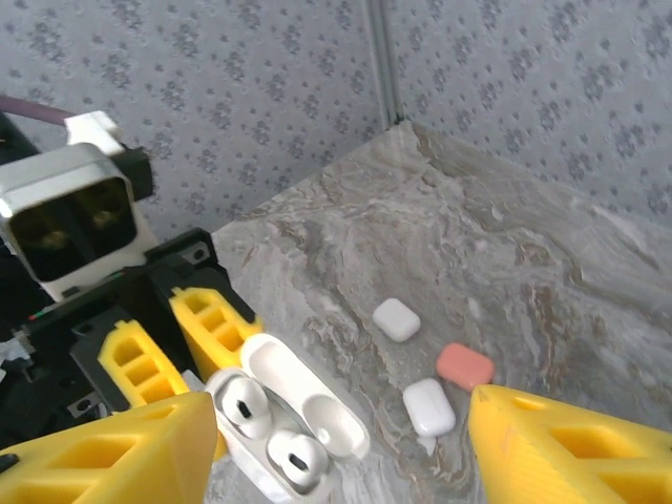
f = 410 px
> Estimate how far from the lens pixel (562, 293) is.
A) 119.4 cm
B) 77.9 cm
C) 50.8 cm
C
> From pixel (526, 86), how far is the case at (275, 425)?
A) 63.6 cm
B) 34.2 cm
A
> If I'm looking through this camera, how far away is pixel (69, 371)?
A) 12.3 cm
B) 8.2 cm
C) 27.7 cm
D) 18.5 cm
D
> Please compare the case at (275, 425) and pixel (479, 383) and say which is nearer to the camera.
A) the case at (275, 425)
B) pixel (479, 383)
A
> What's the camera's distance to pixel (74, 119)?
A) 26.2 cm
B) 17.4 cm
B
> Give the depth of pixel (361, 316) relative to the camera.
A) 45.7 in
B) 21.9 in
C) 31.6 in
B
